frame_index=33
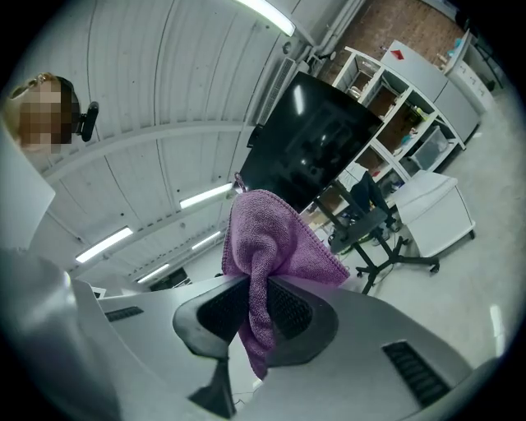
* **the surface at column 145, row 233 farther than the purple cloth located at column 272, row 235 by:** 1.99 m.
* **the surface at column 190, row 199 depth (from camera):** 2.09 m.
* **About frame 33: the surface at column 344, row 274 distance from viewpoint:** 0.10 m.
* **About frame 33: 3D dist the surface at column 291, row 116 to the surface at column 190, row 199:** 2.06 m.
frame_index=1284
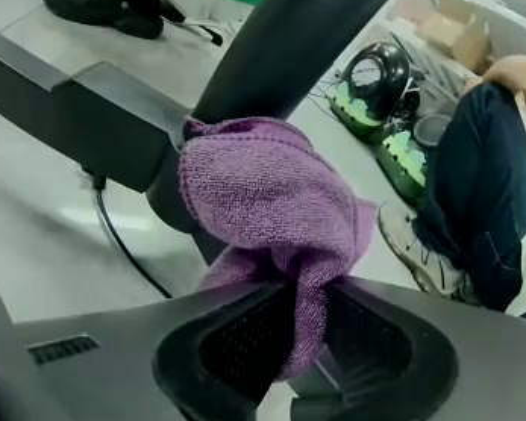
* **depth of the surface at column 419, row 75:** 0.78 m.
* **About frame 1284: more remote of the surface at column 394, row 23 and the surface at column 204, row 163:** The surface at column 394, row 23.
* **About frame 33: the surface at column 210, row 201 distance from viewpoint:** 3.04 m.
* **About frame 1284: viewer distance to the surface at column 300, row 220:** 0.09 m.
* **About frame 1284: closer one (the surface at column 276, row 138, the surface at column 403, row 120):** The surface at column 276, row 138.
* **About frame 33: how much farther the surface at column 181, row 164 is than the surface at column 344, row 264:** 0.35 m.
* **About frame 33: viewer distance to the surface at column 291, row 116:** 0.76 m.
